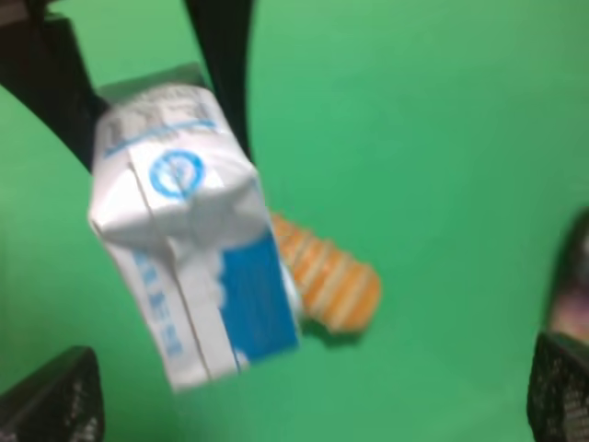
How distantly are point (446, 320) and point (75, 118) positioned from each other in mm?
374

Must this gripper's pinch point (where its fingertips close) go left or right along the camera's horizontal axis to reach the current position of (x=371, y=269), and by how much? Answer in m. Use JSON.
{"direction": "right", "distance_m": 0.059}

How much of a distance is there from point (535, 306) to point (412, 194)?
0.457 ft

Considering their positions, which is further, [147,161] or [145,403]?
[145,403]

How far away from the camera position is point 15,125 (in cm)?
46.7

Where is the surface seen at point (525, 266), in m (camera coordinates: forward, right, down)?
(0.489, 0.198, 0.039)

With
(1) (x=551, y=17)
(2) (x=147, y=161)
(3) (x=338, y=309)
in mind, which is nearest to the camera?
(2) (x=147, y=161)

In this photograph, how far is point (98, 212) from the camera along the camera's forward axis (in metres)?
0.132

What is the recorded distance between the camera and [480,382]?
0.458 meters

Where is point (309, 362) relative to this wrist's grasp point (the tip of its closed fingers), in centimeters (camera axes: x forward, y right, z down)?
(32.8, 0.8, 8.2)

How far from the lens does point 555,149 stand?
1.717 feet

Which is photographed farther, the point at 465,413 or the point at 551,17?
the point at 551,17

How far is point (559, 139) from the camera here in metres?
0.526

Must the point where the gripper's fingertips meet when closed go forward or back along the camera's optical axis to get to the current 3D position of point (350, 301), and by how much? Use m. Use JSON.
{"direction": "forward", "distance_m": 0.303}

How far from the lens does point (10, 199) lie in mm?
449

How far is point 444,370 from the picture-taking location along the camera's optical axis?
18.03 inches

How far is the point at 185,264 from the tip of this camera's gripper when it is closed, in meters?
0.040

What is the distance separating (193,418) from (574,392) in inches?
14.39

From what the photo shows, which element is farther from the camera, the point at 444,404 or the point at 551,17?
the point at 551,17

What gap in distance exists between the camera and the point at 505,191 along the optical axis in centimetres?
50.7

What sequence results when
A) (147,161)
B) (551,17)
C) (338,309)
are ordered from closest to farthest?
(147,161) → (338,309) → (551,17)

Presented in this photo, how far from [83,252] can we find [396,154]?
0.278 meters

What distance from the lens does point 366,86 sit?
519 millimetres

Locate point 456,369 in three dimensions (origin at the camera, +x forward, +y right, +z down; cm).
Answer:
(45.9, 13.1, 12.0)

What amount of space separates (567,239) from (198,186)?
0.454 m

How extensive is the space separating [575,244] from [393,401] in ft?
0.708

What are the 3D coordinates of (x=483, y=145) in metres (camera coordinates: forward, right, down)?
(0.517, 0.171, -0.070)
